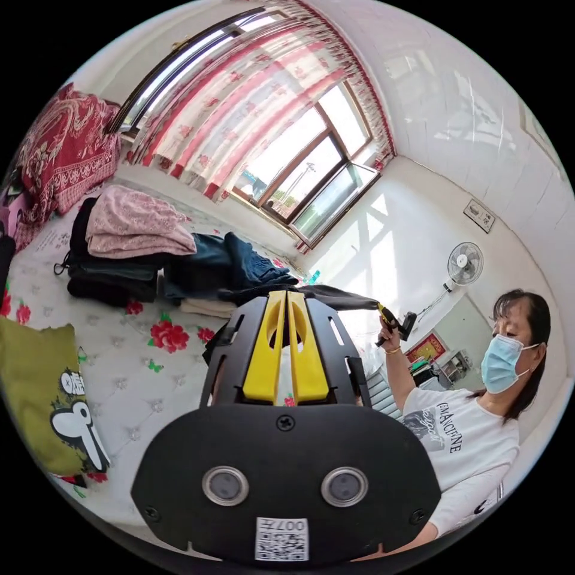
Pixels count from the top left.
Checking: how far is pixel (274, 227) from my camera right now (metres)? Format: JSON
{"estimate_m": 2.10}
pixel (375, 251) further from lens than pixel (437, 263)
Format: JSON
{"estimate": true}
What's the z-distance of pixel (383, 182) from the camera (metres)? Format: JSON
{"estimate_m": 2.02}
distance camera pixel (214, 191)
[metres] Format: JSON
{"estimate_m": 1.35}
